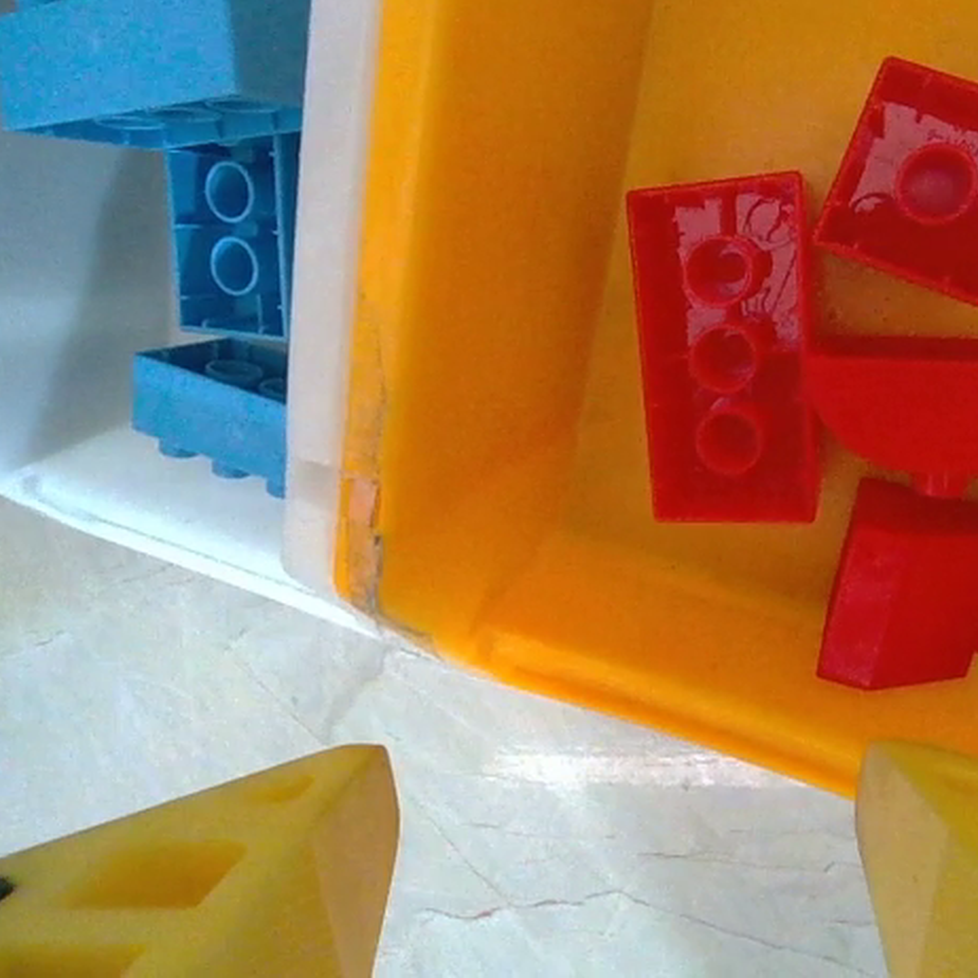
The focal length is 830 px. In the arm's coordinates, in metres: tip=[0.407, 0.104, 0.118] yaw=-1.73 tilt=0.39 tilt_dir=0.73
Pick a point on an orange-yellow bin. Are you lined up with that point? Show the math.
Orange-yellow bin: pixel (515, 280)
Going straight down, the gripper lands at: (755, 539)
Error right in the image: about -0.035 m
Error up in the image: about 0.056 m
Image right, in the arm's axes = (cos(yaw), sin(yaw)) = (cos(-1.73), sin(-1.73)) = (-0.159, -0.987)
Image up, in the arm's axes = (-sin(yaw), cos(yaw)) = (0.987, -0.159)
Move = error right * image right + error up * image up = -0.035 * (-0.159, -0.987) + 0.056 * (0.987, -0.159) = (0.061, 0.026) m
Goal = tip + move = (0.407, 0.104) + (0.061, 0.026) = (0.468, 0.130) m
Length of the move = sqrt(0.061^2 + 0.026^2) = 0.066 m
Lined up (within 0.02 m)? 0.066 >= 0.02, so no
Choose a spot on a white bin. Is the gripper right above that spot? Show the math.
White bin: pixel (7, 280)
Going straight down, the gripper lands at: (755, 539)
Error right in the image: about -0.160 m
Error up in the image: about 0.058 m
Image right, in the arm's axes = (cos(yaw), sin(yaw)) = (cos(-1.73), sin(-1.73)) = (-0.159, -0.987)
Image up, in the arm's axes = (-sin(yaw), cos(yaw)) = (0.987, -0.159)
Move = error right * image right + error up * image up = -0.160 * (-0.159, -0.987) + 0.058 * (0.987, -0.159) = (0.083, 0.149) m
Goal = tip + move = (0.407, 0.104) + (0.083, 0.149) = (0.490, 0.253) m
Length of the move = sqrt(0.083^2 + 0.149^2) = 0.171 m
Lined up (within 0.02 m)? 0.171 >= 0.02, so no
